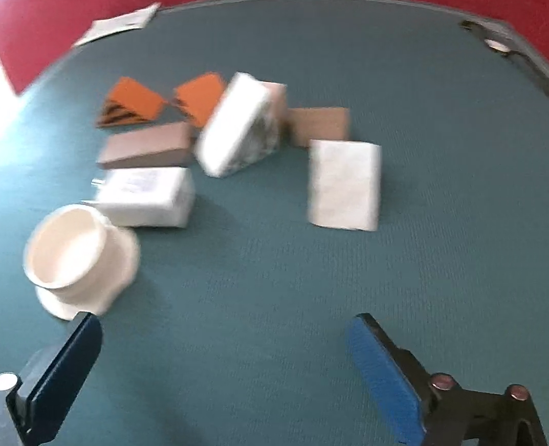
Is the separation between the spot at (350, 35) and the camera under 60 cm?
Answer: Yes.
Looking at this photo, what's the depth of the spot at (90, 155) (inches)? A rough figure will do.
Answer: 8 in.
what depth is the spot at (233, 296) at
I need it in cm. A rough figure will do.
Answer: 13 cm.
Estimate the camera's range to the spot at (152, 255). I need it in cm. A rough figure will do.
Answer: 15 cm.
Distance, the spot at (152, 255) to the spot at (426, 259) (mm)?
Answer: 132 mm.
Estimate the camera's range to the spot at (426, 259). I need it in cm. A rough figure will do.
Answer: 13 cm.
